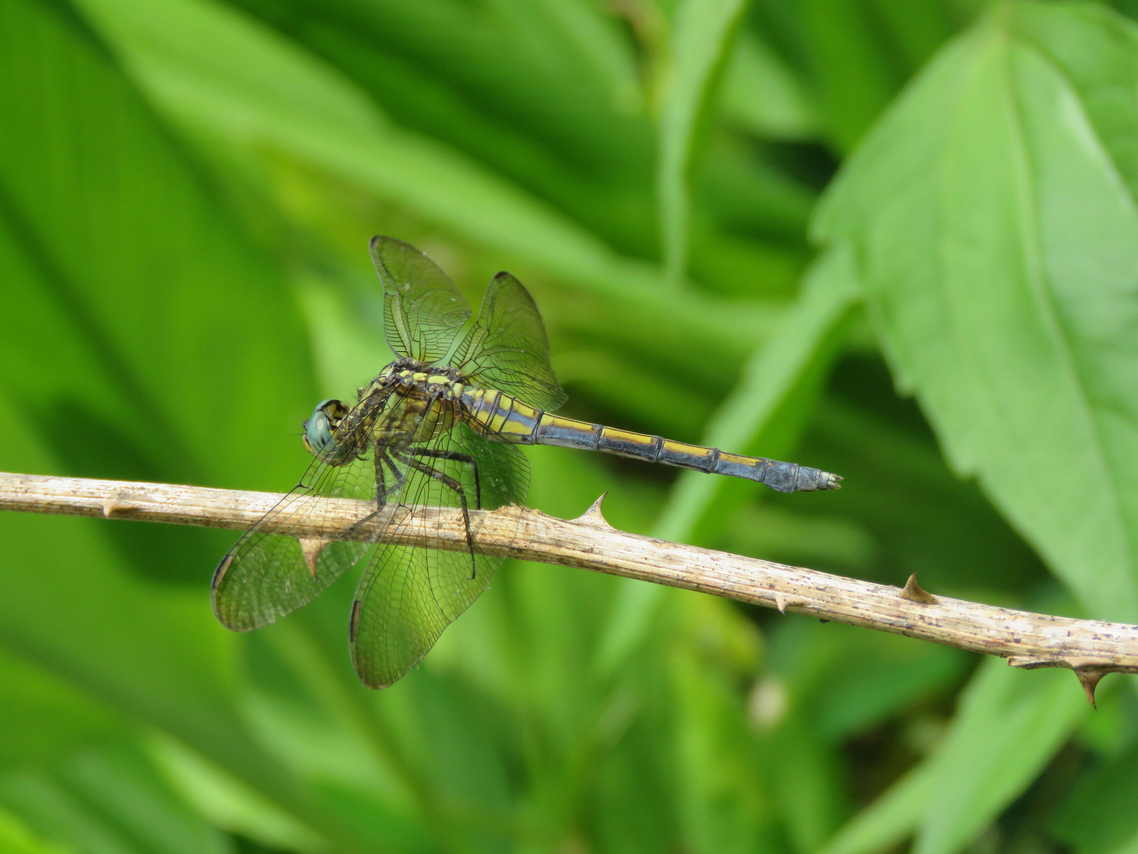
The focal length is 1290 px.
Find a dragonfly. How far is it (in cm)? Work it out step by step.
Position in the image: (430, 463)
Opposite edges: (225, 623), (553, 373)
Size in pixels = √((553 - 225)² + (623 - 373)²) = 412 px
Actual size ≈ 3.2 cm
Depth = focal length · actual size / size in pixels = 1290 · 3.2 / 412 = 10.0 cm
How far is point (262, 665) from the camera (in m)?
0.148
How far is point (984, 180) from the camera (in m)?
0.100
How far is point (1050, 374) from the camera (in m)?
0.094
